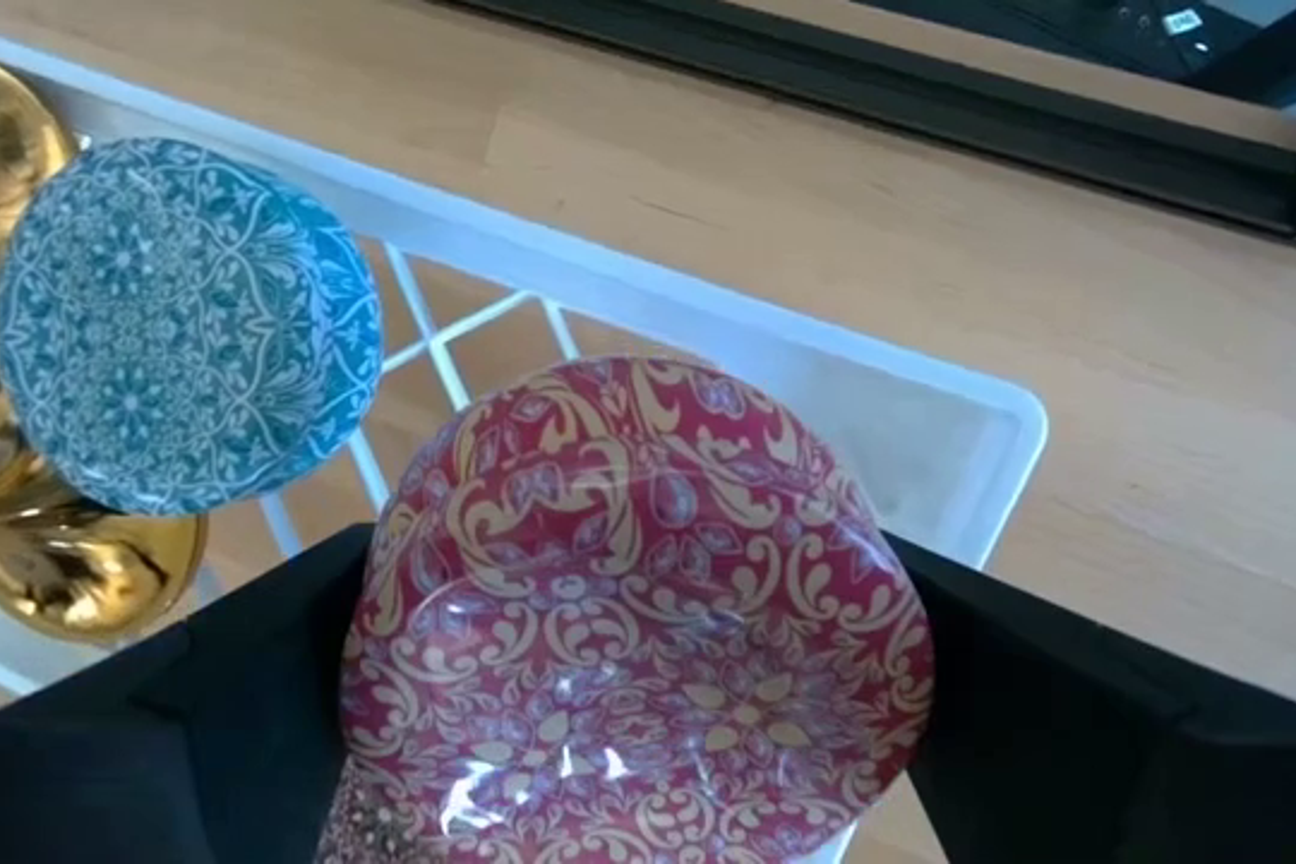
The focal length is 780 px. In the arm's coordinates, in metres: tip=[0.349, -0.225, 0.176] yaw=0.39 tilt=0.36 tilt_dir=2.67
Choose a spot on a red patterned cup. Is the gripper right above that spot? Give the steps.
Red patterned cup: pixel (637, 627)
Going straight down, the gripper lands at: (624, 563)
Offset right in the picture ≈ 0.005 m
Offset up in the picture ≈ 0.000 m
Picture right, in the arm's axes = (cos(yaw), sin(yaw)) = (cos(0.39), sin(0.39)) = (0.925, 0.380)
Picture up, in the arm's axes = (-sin(yaw), cos(yaw)) = (-0.380, 0.925)
Move = offset right × picture right + offset up × picture up = 0.005 × (0.925, 0.380) + 0.000 × (-0.380, 0.925) = (0.005, 0.002) m
Goal = tip + move = (0.349, -0.225) + (0.005, 0.002) = (0.354, -0.223) m
Length of the move = √(0.005² + 0.002²) = 0.005 m
Lined up (within 0.02 m)? 0.005 < 0.02, so yes
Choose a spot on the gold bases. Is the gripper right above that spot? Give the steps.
Gold bases: pixel (51, 565)
Going straight down, the gripper lands at: (624, 563)
Offset right in the picture ≈ -0.125 m
Offset up in the picture ≈ -0.015 m
Picture right, in the arm's axes = (cos(yaw), sin(yaw)) = (cos(0.39), sin(0.39)) = (0.925, 0.380)
Picture up, in the arm's axes = (-sin(yaw), cos(yaw)) = (-0.380, 0.925)
Move = offset right × picture right + offset up × picture up = -0.125 × (0.925, 0.380) + (-0.015) × (-0.380, 0.925) = (-0.110, -0.061) m
Goal = tip + move = (0.349, -0.225) + (-0.110, -0.061) = (0.239, -0.286) m
Length of the move = √((-0.110)² + (-0.061)²) = 0.126 m
Lined up (within 0.02 m)? 0.126 ≥ 0.02, so no
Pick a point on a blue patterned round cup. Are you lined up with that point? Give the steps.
Blue patterned round cup: pixel (181, 325)
Going straight down, the gripper lands at: (624, 563)
Offset right in the picture ≈ -0.070 m
Offset up in the picture ≈ 0.034 m
Picture right, in the arm's axes = (cos(yaw), sin(yaw)) = (cos(0.39), sin(0.39)) = (0.925, 0.380)
Picture up, in the arm's axes = (-sin(yaw), cos(yaw)) = (-0.380, 0.925)
Move = offset right × picture right + offset up × picture up = -0.070 × (0.925, 0.380) + 0.034 × (-0.380, 0.925) = (-0.078, 0.005) m
Goal = tip + move = (0.349, -0.225) + (-0.078, 0.005) = (0.271, -0.220) m
Length of the move = √((-0.078)² + 0.005²) = 0.078 m
Lined up (within 0.02 m)? 0.078 ≥ 0.02, so no
